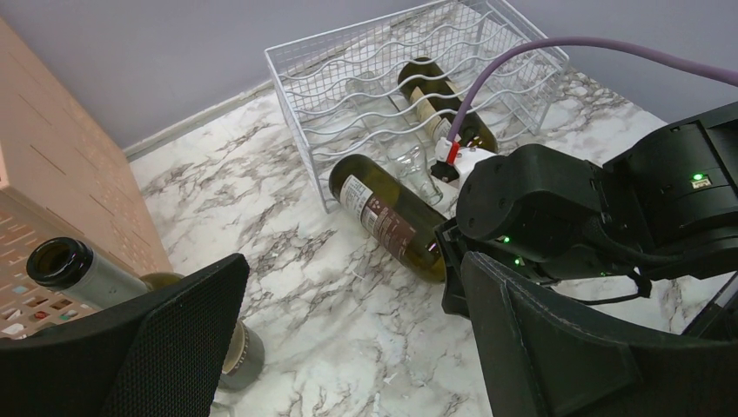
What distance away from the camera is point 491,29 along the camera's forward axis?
2.568ft

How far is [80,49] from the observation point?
51.0cm

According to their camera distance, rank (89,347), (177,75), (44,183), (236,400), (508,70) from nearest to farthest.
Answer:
(89,347), (44,183), (236,400), (177,75), (508,70)

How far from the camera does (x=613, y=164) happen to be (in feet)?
0.828

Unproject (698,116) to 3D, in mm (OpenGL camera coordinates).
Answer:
(192, 57, -220)

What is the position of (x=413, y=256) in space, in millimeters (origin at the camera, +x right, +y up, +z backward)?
(46, -49, -420)

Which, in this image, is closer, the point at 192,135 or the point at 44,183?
the point at 44,183

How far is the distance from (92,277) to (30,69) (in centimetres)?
37.8

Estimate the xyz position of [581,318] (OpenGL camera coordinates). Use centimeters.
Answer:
(4.6, -2.3, -8.2)

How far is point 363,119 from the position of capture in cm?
65.4

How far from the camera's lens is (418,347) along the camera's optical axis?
0.451 m

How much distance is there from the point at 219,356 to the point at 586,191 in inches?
8.34

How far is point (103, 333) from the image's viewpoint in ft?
0.239

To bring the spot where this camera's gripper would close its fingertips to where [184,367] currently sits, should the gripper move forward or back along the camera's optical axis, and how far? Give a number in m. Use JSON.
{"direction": "back", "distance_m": 0.049}

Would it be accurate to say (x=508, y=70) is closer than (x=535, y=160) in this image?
No

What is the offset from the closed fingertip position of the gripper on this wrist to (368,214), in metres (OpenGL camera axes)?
(0.003, 0.018, -0.299)

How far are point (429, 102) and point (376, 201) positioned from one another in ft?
0.679

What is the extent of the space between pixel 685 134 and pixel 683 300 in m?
0.360

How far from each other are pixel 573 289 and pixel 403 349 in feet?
0.762

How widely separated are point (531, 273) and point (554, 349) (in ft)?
0.765

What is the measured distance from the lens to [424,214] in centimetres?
43.4

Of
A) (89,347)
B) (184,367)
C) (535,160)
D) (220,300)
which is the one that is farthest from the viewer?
(535,160)

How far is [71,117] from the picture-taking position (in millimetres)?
472

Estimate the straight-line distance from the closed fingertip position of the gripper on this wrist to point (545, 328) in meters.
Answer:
0.081

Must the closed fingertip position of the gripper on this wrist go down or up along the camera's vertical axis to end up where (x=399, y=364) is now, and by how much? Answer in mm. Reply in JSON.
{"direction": "down", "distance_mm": 159}

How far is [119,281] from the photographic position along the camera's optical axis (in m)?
0.236

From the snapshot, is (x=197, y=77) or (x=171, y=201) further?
(x=197, y=77)
